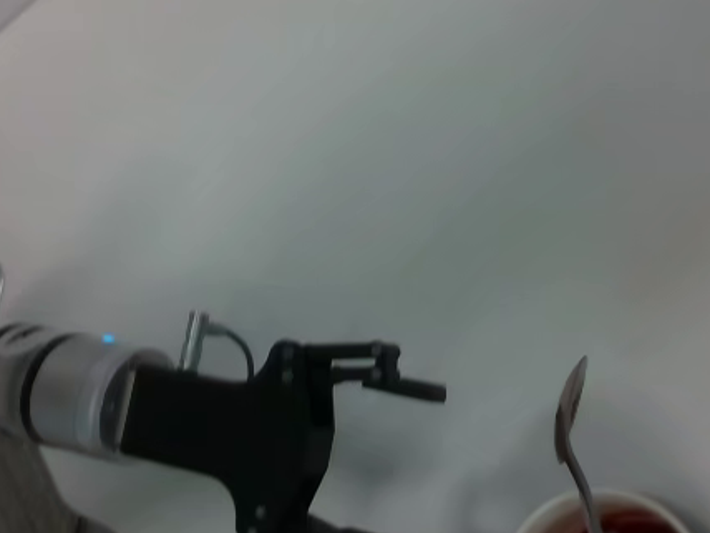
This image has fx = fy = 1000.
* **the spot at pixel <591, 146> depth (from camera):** 535 mm
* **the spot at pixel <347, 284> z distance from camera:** 573 mm
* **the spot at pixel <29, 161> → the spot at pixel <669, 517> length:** 520 mm
